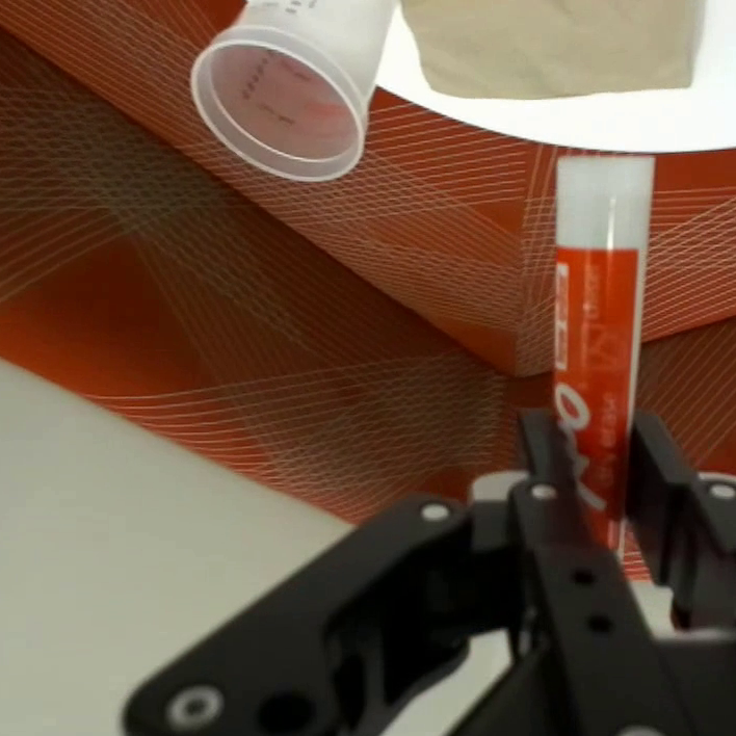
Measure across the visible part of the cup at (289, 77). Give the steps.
Real span ≈ 8.8 cm
Opposite edges: (197, 56), (371, 96)
Span in the image = √((371 - 197)² + (96 - 56)²) = 179 px
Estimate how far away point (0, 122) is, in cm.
92.6
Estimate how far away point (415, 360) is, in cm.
127.5
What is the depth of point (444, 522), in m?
0.117
